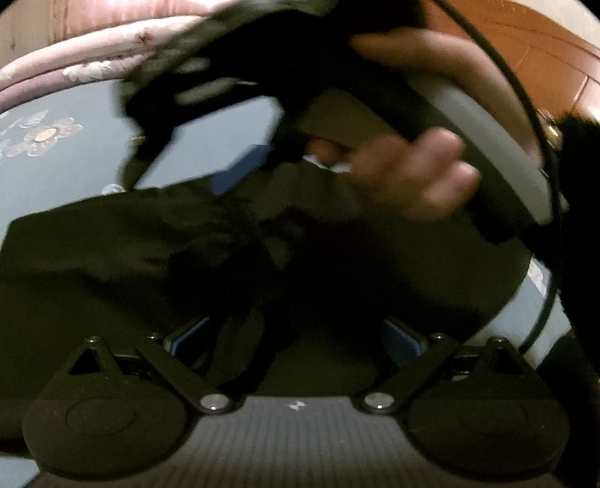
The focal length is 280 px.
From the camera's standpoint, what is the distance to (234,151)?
0.351 m

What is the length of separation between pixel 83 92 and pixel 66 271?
30.82 inches

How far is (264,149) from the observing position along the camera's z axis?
185 mm

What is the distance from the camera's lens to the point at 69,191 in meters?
0.244

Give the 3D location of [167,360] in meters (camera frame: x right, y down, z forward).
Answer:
(-0.043, 0.035, 0.080)

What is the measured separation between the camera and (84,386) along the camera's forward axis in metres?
0.053

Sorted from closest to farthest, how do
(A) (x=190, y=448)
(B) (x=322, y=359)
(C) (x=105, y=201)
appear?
1. (A) (x=190, y=448)
2. (B) (x=322, y=359)
3. (C) (x=105, y=201)

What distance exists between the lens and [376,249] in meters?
0.245

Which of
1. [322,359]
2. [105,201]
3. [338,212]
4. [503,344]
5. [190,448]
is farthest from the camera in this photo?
[338,212]

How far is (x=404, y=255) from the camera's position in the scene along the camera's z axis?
248 mm

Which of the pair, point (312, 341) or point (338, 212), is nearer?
point (312, 341)

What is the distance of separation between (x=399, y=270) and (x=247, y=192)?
0.520ft

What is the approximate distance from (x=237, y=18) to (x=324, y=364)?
0.581ft

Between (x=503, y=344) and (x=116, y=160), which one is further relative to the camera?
(x=116, y=160)

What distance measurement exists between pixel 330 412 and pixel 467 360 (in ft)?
0.196

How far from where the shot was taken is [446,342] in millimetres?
90

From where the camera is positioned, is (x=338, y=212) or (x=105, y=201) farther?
(x=338, y=212)

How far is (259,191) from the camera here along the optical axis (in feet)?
0.877

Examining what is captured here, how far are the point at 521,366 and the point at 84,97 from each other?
2.998 ft

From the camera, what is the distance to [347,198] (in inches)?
11.41

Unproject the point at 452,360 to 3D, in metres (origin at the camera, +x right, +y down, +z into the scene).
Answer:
(0.056, 0.039, 0.084)

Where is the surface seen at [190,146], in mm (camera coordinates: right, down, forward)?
(-149, -148, 346)

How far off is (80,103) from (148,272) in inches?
26.18
